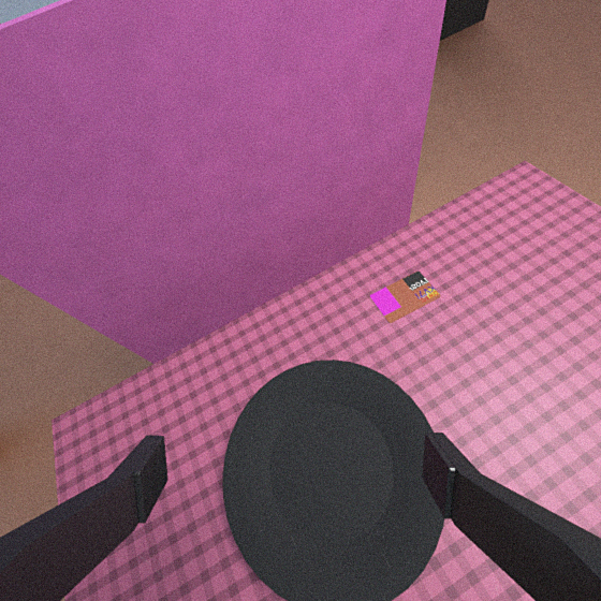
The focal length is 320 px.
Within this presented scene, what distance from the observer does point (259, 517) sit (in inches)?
14.04

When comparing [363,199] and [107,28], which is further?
[363,199]

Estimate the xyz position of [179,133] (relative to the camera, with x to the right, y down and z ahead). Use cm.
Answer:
(-19.3, -26.7, 51.5)

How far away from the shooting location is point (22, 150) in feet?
1.435

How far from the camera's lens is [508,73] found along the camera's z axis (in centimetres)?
211.3

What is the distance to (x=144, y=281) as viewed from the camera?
0.702 m

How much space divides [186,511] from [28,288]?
0.496 m

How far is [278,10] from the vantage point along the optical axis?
457 millimetres

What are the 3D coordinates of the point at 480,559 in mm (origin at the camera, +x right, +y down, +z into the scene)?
(177, 255, 317)

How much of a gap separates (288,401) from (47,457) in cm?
149.5

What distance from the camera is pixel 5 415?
1481 mm

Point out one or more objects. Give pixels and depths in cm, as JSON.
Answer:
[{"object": "card", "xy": [405, 296], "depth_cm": 47.2}, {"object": "plate", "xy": [332, 485], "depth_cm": 36.6}]

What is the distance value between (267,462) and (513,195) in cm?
55.5

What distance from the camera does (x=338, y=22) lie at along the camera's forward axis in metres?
0.505

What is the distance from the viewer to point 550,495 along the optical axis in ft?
1.089

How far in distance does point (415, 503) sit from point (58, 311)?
79.31 inches

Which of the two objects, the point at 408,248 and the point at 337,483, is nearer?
the point at 337,483

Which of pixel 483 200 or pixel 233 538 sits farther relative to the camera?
pixel 483 200
